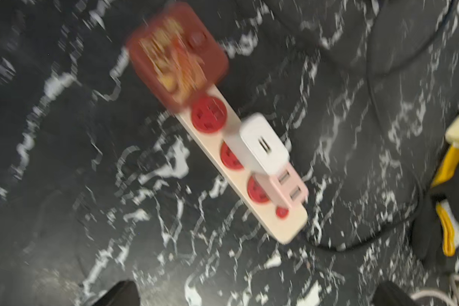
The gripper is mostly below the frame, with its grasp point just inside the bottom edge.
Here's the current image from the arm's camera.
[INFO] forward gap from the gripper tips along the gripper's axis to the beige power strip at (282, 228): 15.2 centimeters.
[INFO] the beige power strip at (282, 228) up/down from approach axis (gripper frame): 10.9 centimeters down.
